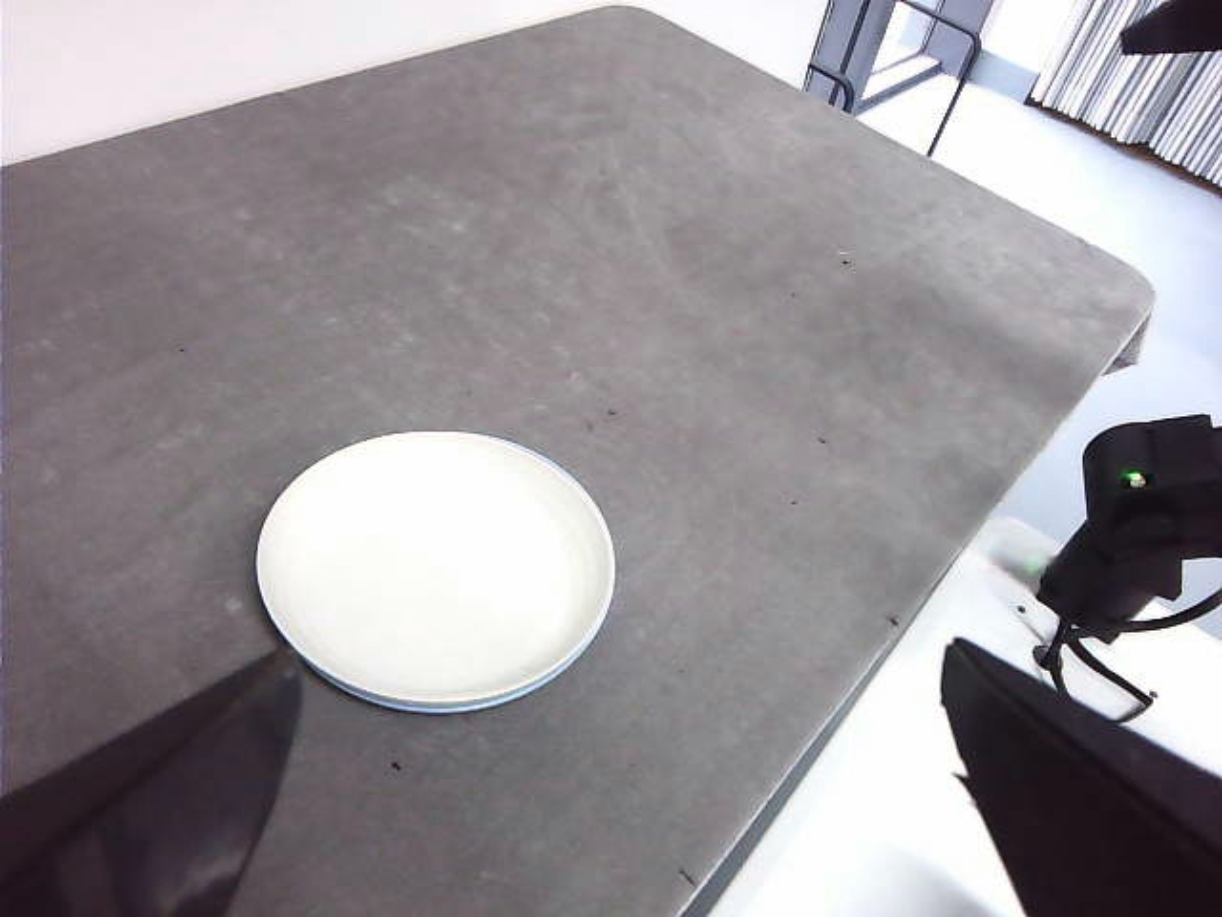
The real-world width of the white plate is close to 21.0 centimetres.
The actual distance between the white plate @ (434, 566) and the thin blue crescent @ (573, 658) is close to 10.5 centimetres.
